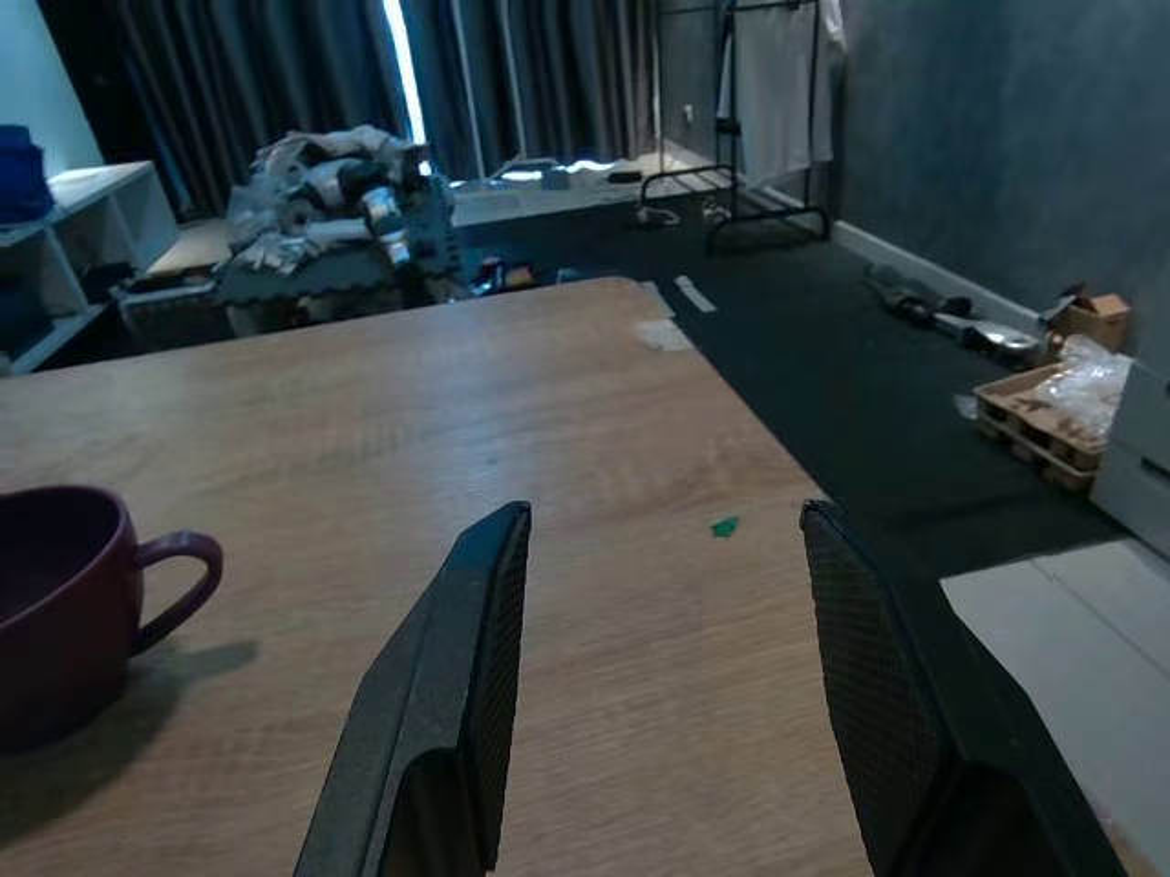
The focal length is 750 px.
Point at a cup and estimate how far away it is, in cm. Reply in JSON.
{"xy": [64, 603], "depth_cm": 23.2}
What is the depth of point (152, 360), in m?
0.56
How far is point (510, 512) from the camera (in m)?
0.10
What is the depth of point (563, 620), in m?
0.28
